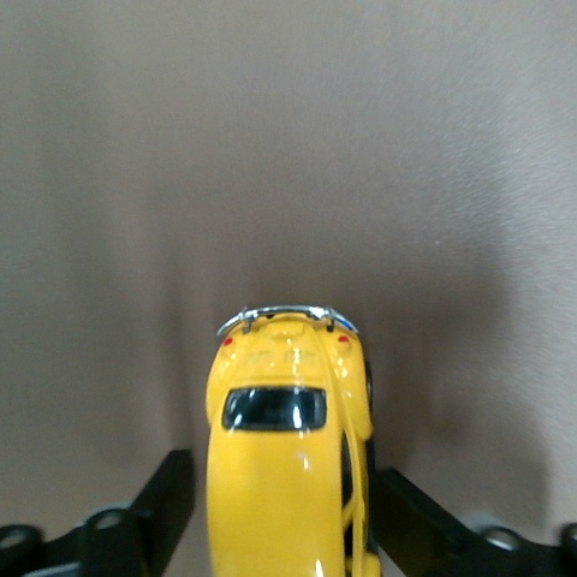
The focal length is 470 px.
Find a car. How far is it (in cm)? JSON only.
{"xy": [283, 421], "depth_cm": 11.5}
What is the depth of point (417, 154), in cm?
13.1
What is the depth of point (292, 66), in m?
0.14
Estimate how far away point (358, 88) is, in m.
0.13
